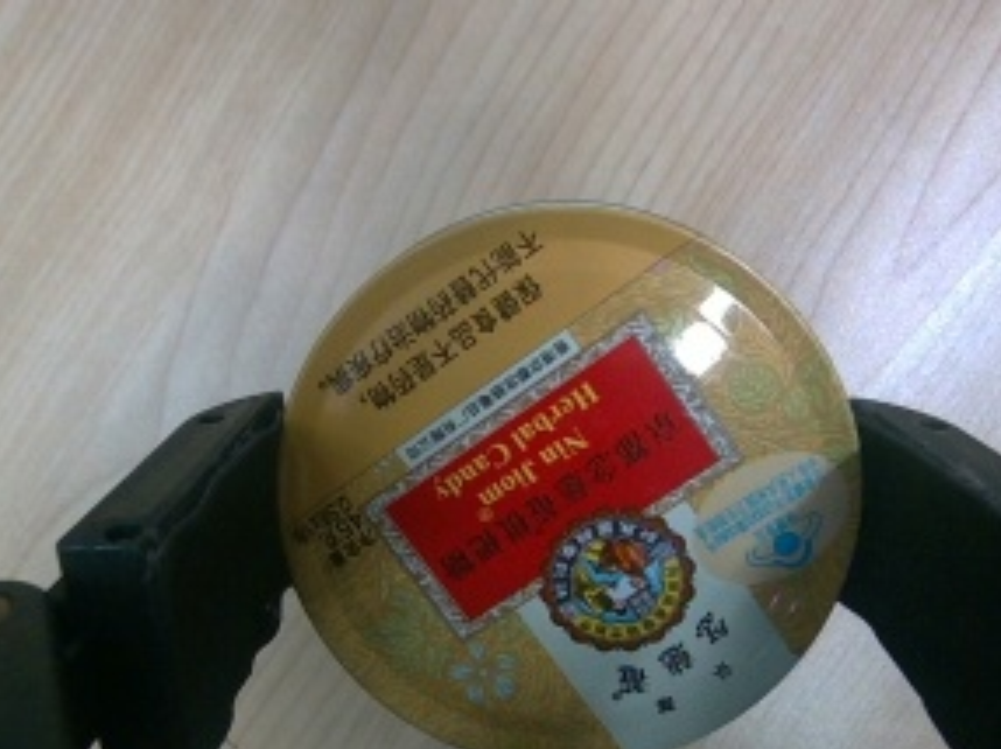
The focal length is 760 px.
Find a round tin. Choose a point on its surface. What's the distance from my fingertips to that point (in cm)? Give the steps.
Where the fingertips would meet: at (557, 433), depth ~ 11.2 cm
Round tin: at (568, 481), depth ~ 8.6 cm
Forward = object depth - fingertip depth = 8.6 - 11.2 = -2.6 cm
Right of the fingertips ~ -0.1 cm
Down from the fingertips ~ 0.5 cm
Distance = sqrt(forward**2 + right**2 + down**2) = sqrt((-2.6)**2 + (-0.1)**2 + 0.5**2) = 2.6 cm
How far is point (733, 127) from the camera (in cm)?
16.1
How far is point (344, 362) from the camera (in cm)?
8.8
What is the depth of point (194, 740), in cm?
7.1
